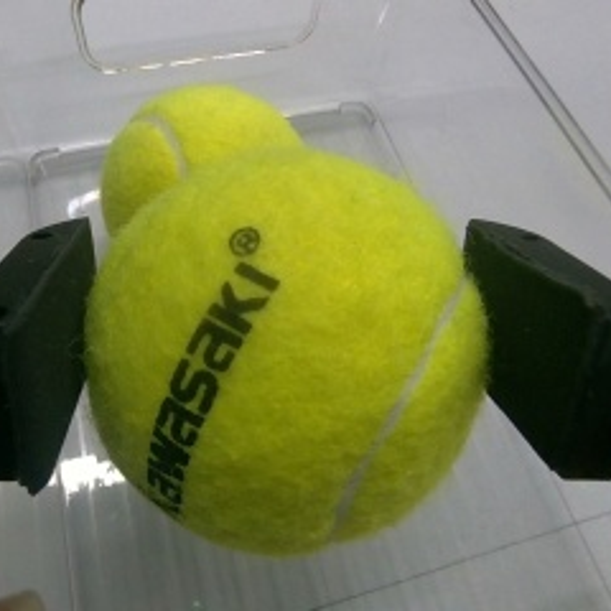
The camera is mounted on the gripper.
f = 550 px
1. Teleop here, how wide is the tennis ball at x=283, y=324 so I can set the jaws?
About 2.1 inches
